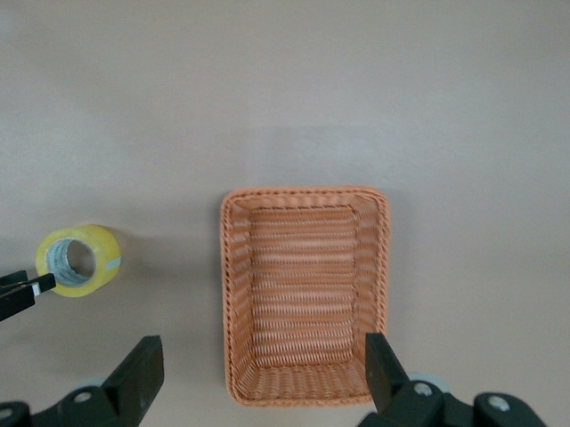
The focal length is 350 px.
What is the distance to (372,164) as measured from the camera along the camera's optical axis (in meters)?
0.548

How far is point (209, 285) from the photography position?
570 millimetres

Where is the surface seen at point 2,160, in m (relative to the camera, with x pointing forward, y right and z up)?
(0.555, -0.463, 0.089)

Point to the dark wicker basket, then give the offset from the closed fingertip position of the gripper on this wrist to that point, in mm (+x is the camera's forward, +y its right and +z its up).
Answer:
(231, 294), offset (351, -73, -58)

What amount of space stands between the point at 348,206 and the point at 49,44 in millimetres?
533

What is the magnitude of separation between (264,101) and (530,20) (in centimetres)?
42.4

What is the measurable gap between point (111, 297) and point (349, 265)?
0.401 m

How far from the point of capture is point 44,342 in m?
0.581

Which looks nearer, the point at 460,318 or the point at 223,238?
the point at 223,238

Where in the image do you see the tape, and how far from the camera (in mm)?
[98,250], 519 mm

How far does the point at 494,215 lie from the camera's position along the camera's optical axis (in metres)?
0.554

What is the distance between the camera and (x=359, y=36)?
52.7cm

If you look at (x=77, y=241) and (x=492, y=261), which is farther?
(x=492, y=261)

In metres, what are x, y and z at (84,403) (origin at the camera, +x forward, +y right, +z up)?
(0.099, -0.059, -0.055)

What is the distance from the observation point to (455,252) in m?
0.562

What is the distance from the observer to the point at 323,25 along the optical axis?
52.5cm

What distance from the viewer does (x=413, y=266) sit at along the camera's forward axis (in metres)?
0.565

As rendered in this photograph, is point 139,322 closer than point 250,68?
No

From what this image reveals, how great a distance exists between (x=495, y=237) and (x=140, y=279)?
0.590 meters
